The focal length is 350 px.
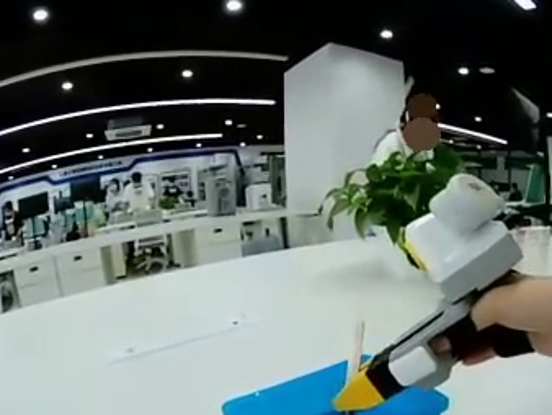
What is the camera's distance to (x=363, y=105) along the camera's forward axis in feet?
10.920

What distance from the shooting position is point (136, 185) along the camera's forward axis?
204.78 inches

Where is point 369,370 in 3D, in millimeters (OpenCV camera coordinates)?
(64, 113, 215)

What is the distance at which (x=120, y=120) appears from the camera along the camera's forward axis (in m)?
5.270

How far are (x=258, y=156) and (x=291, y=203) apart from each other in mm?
1953

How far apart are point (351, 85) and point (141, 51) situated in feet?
7.693

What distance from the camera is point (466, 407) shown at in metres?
0.271

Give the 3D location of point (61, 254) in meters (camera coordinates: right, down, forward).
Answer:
(-1.652, 0.234, 2.242)

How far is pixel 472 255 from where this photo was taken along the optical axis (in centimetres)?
18.8

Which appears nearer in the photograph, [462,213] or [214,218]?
[462,213]

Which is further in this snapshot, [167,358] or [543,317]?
[167,358]

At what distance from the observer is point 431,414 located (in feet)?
0.709

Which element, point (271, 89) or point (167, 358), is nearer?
point (167, 358)

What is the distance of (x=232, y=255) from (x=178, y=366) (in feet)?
8.318

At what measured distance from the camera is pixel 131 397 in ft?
1.202

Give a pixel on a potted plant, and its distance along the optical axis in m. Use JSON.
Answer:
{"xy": [389, 188], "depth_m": 0.751}

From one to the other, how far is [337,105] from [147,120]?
11.632ft

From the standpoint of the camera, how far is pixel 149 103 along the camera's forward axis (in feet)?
15.995
